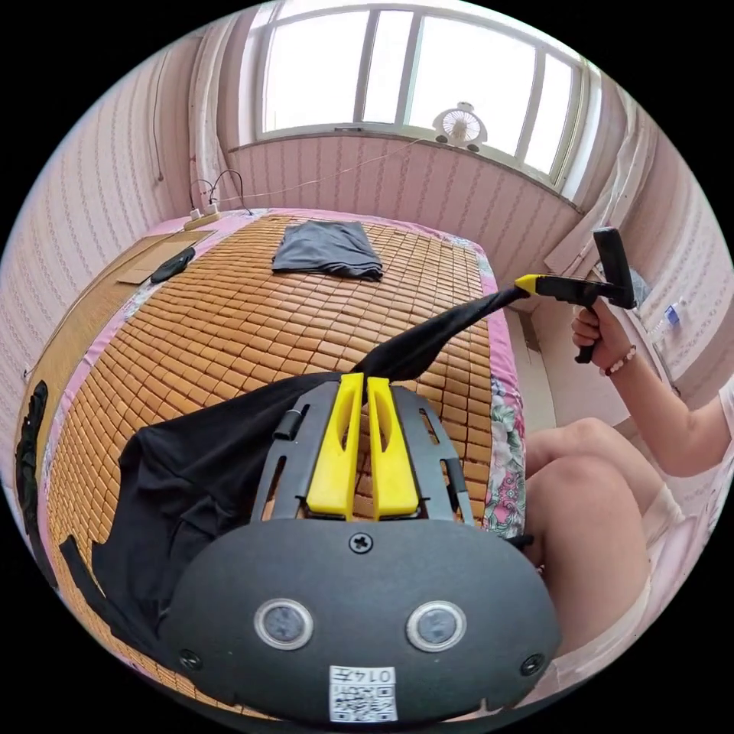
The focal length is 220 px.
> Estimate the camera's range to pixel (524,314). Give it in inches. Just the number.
50.0
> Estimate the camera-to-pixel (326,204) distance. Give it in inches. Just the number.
41.2
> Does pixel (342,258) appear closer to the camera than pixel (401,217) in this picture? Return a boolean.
true
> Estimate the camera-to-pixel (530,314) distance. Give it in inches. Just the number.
49.3
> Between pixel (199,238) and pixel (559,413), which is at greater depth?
pixel (559,413)
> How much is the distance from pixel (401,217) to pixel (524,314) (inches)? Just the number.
41.5
